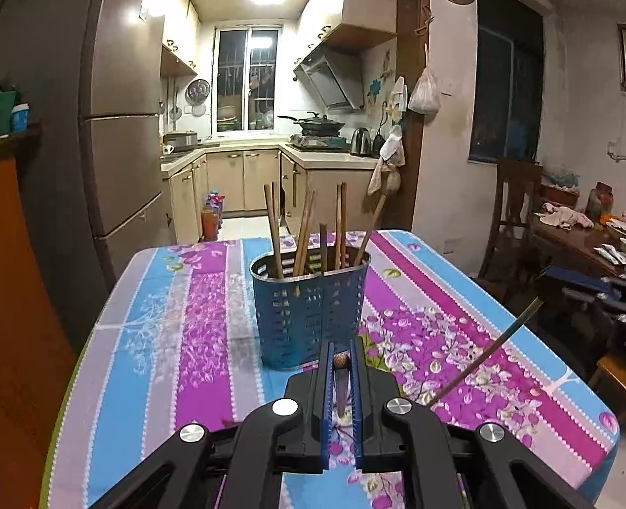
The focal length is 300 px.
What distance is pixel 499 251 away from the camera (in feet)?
5.906

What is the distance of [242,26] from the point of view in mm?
2766

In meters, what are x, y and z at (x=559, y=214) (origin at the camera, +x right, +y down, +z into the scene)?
(1.135, -0.202, 1.065)

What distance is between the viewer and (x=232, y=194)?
3.170 meters

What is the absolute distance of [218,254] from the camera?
0.709 metres

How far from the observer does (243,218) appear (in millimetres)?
3278

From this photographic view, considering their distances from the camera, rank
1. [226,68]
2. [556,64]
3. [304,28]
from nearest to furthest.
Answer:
[556,64] < [304,28] < [226,68]

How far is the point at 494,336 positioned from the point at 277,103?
11.809ft

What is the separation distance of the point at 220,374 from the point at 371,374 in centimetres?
34.0

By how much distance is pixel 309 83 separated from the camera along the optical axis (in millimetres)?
3088

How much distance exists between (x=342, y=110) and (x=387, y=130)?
0.890 meters

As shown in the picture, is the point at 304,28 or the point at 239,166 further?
the point at 239,166

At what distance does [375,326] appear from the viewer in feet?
1.567

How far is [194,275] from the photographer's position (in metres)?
0.618

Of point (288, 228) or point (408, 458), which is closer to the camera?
point (408, 458)

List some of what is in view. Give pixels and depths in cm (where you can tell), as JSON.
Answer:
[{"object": "blue perforated utensil holder", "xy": [309, 311], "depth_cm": 36.1}, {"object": "wooden chopstick", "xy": [342, 388]}, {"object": "desk", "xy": [158, 326], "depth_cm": 45.8}]

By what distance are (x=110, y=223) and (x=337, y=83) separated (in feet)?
6.505

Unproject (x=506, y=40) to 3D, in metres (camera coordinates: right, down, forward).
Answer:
(1.281, -1.509, 1.383)
